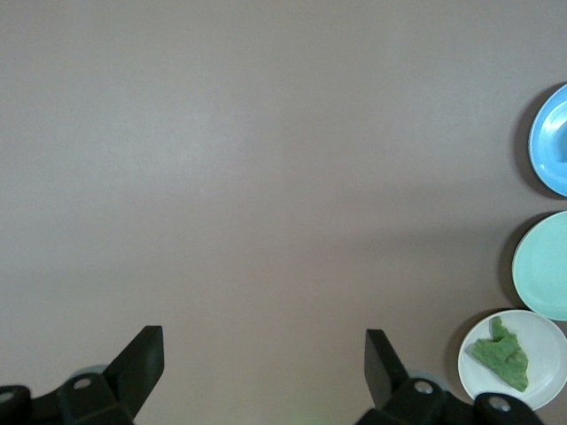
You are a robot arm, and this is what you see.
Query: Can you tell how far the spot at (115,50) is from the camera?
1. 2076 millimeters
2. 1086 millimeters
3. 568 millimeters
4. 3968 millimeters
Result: 3
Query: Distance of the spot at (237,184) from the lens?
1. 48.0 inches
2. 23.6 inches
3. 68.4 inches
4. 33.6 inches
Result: 2
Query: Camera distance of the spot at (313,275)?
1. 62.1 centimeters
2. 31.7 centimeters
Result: 1
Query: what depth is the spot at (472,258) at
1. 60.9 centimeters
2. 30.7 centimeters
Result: 1
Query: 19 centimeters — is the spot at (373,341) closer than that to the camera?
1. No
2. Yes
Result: 2
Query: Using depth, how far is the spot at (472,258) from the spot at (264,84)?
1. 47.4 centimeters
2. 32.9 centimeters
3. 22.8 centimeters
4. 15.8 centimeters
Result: 1
